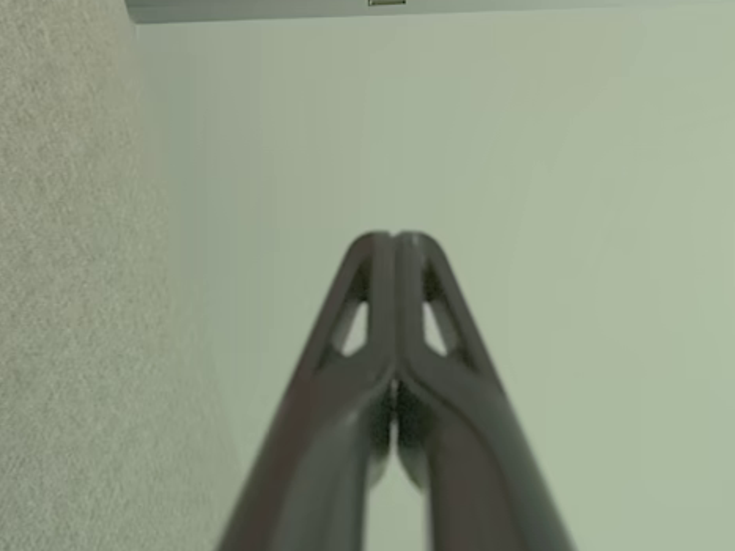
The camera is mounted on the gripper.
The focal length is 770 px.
how far away is the spot at pixel [200, 79] from the camera in this shot
(Unit: mm) Just the number.
756
the spot at pixel [718, 531] vs the spot at pixel [351, 22], which is further away
spot at pixel [718, 531]
Has the spot at pixel [32, 99] got more than 670 millimeters of space between it and the camera? (yes/no)
No
how far the spot at pixel [104, 224] from the spot at pixel [265, 101]
(Unit: mm) Just the number.
462
